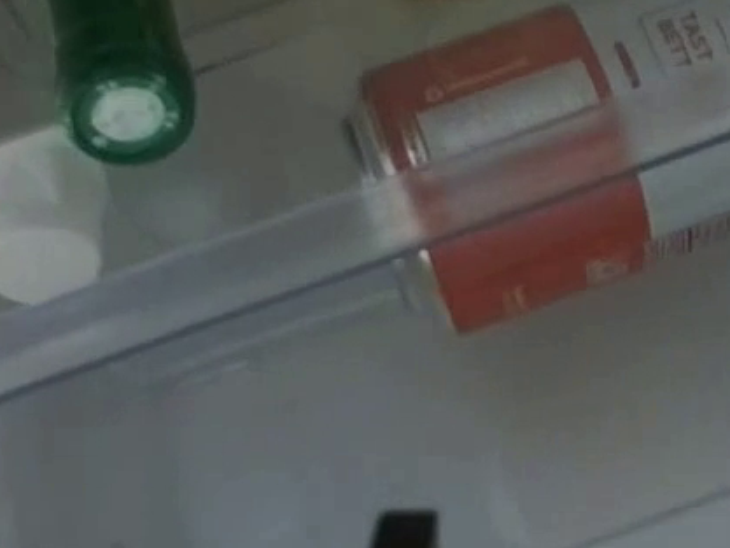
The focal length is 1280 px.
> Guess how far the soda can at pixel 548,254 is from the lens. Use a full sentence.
The soda can at pixel 548,254 lies at roughly 0.288 metres from the camera.
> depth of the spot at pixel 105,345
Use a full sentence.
In this image, the depth of the spot at pixel 105,345 is roughly 0.273 metres.
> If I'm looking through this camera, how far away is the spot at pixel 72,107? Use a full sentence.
From where the picture was taken, the spot at pixel 72,107 is about 0.278 metres away.
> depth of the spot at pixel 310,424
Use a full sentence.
From the viewpoint of this photo, the spot at pixel 310,424 is 0.367 metres away.
